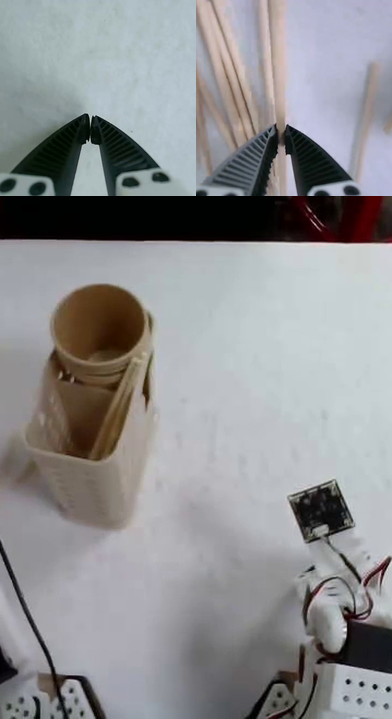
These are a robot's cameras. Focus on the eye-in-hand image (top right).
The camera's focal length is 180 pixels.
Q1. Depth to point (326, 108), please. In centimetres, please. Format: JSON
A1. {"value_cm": 14.9}

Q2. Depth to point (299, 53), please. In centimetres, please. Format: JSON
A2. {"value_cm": 12.9}

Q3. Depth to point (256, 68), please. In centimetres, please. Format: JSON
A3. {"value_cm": 13.4}

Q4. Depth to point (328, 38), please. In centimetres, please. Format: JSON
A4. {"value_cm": 12.5}

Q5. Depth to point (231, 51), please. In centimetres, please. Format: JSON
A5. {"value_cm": 12.7}

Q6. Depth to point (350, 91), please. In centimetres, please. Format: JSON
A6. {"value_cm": 14.4}

